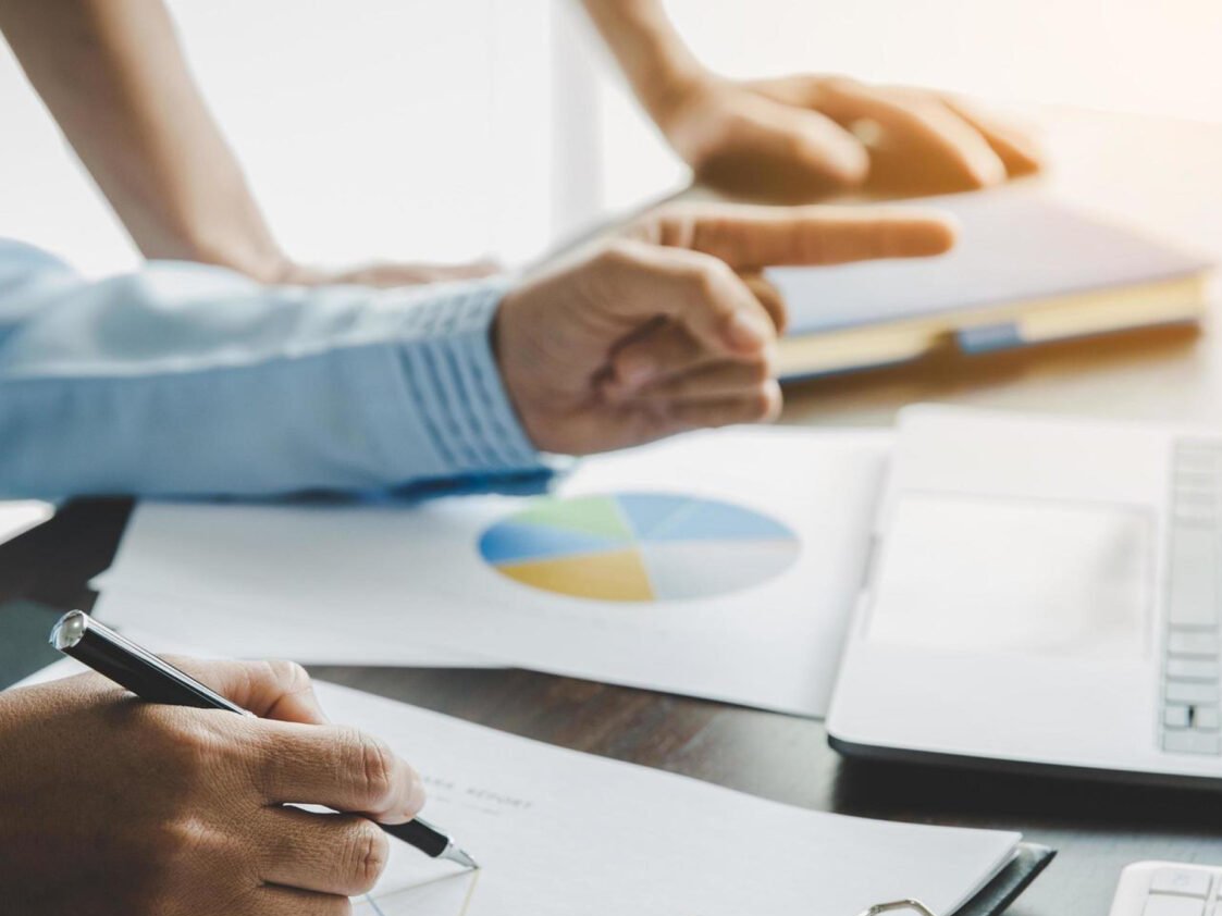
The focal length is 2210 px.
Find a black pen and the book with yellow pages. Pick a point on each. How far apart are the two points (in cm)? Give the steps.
Black pen: pixel (195, 695), depth ≈ 60.3 cm
Book with yellow pages: pixel (986, 286), depth ≈ 101.2 cm
Offset across the image ≈ 30.6 cm
Depth offset = 101.2 − 60.3 = 40.9 cm
Straight-line distance = √(offset across the image² + depth offset²) = √(30.6² + 40.9²) = 51.1 cm
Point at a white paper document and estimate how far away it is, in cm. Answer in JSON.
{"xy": [542, 573], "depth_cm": 80.0}
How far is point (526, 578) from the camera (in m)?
0.796
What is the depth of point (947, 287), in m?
1.010
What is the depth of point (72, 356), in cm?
87.0
